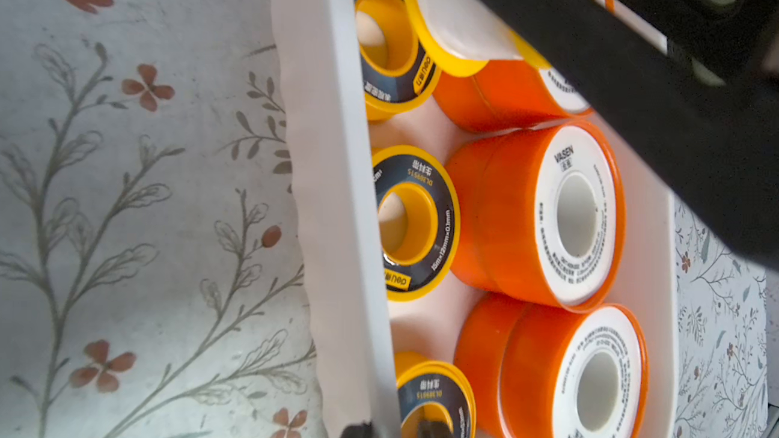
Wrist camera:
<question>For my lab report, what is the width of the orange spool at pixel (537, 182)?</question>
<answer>approximately 2.8 inches</answer>
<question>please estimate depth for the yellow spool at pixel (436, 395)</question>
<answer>approximately 6.0 inches</answer>
